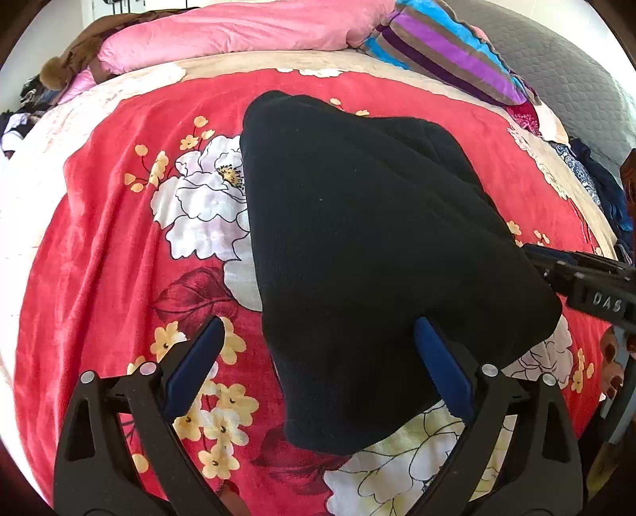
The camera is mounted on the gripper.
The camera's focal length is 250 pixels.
**Question:** Between pixel column 385, row 201 and pixel column 305, row 374, which is at greater depth?
**Answer:** Pixel column 385, row 201.

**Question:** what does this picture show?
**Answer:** a folded black piece of fabric lies on a red floral bedspread, with the dark jaws of two grippers reaching in from the bottom and right.

**Question:** Estimate the camera's range to pixel column 354, row 422.
**Answer:** Around 9 centimeters.

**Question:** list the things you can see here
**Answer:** folded black cloth, floral bedspread, striped cushion, pink fabric, gripper jaws

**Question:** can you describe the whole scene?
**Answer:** a bed is covered with a red and cream spread patterned with white and yellow flowers, and a folded black cloth sits in the middle of it. pink fabric and a striped cushion in blue, purple and brown are at the far end, next to a grey quilted surface. black gripper jaws with blue pads come in from the bottom and the right.

**Question:** Checking: how far is the folded black garment @ column 357, row 238 from my camera right now?
**Answer:** Around 11 centimeters.

**Question:** Now find how far pixel column 511, row 268 is from the folded black garment @ column 357, row 238.
**Answer:** Around 10 centimeters.

